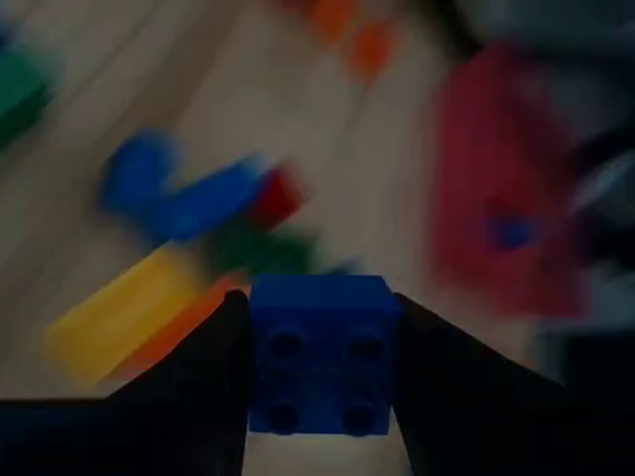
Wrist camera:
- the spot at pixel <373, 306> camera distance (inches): 4
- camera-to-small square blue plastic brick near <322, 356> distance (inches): 3
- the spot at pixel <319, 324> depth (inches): 3
